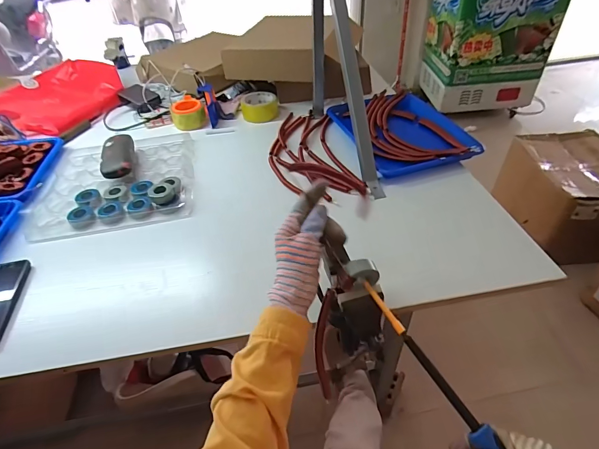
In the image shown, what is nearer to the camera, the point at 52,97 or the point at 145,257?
the point at 145,257

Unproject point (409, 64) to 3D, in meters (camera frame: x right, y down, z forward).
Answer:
(0.817, -1.186, 2.619)

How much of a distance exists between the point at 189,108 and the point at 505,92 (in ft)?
6.629

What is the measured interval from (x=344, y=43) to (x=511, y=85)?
1.933 m

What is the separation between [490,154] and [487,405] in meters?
1.711

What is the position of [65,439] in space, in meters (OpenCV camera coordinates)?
(-0.772, 0.707, 1.165)

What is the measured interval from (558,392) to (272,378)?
131.0 cm

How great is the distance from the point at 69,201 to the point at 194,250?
324 mm

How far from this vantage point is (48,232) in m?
0.664

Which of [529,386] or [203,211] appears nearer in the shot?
[203,211]

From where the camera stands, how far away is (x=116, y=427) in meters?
1.256

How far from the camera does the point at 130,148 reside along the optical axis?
0.781 m

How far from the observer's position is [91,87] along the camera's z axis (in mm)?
1097

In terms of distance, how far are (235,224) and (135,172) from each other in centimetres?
29.1

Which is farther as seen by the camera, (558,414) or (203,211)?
(558,414)

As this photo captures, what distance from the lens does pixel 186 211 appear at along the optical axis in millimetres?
679

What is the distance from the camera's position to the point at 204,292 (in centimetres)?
95.8

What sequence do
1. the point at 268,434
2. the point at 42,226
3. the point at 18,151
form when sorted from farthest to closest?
the point at 18,151 → the point at 42,226 → the point at 268,434

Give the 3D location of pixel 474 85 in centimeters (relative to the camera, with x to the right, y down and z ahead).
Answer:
(104.4, -83.0, 210.8)

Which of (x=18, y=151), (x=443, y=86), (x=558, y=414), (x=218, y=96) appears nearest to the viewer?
(x=18, y=151)

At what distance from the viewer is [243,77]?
3.152 feet

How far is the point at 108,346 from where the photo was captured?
0.747 meters

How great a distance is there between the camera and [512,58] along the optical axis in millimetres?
1994
